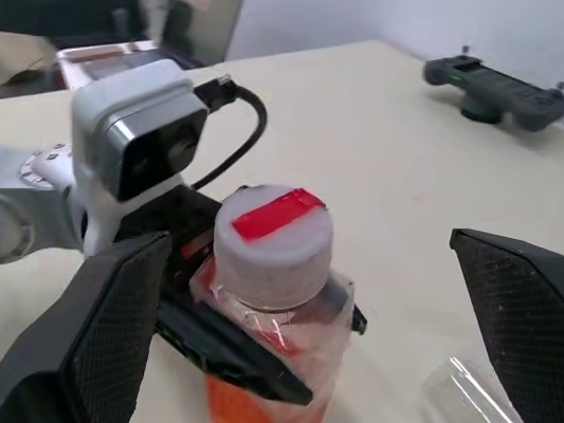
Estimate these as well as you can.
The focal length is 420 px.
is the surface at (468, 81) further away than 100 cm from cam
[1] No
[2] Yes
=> [1] No
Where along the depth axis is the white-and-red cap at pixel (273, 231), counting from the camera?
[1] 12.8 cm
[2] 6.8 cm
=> [1] 12.8 cm
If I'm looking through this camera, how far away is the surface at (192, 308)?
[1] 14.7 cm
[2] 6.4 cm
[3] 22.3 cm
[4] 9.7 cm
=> [1] 14.7 cm
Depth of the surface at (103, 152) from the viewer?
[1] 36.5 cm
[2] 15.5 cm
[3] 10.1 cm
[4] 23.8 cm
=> [2] 15.5 cm
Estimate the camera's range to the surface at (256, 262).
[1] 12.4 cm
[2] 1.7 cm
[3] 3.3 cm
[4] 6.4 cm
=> [1] 12.4 cm
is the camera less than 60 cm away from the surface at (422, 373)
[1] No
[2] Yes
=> [2] Yes
